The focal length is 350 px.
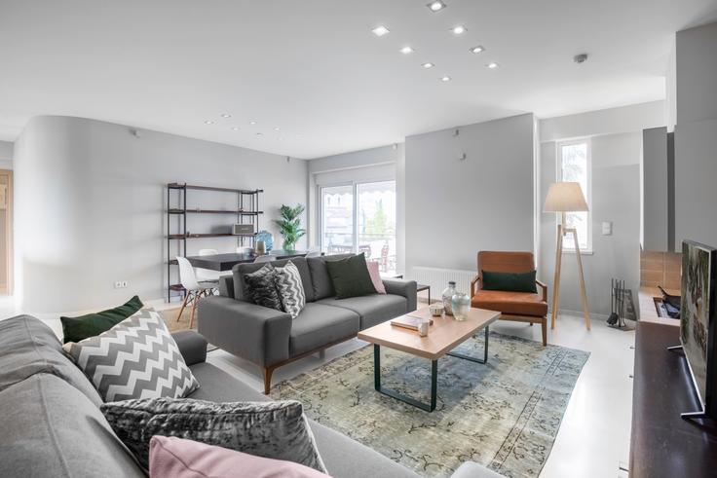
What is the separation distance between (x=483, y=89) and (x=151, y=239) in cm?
517

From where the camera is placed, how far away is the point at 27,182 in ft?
16.5

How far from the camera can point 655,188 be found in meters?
2.63

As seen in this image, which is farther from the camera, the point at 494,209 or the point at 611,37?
the point at 494,209

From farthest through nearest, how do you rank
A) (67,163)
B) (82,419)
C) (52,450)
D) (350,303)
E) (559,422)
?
(67,163), (350,303), (559,422), (82,419), (52,450)

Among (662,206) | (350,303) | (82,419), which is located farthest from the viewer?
(350,303)

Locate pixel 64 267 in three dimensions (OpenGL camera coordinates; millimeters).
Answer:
(-4013, -386, -4848)

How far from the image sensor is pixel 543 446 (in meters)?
1.98

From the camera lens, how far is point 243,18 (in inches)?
98.6

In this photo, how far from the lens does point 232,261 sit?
14.0 ft

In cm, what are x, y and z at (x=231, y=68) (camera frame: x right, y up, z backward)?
(-118, 159, -330)

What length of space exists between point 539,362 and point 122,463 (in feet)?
10.5

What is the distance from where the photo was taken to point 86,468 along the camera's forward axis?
2.02 feet

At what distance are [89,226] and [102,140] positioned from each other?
122 centimetres

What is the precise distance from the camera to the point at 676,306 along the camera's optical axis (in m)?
2.78

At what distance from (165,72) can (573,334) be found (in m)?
4.99

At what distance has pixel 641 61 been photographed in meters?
3.19

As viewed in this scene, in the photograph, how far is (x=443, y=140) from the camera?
212 inches

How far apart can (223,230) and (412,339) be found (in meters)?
4.97

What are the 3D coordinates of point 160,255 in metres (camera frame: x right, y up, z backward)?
(-3.17, -0.26, -5.68)

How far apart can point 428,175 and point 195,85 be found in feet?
11.2

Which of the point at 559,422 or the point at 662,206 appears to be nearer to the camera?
the point at 559,422
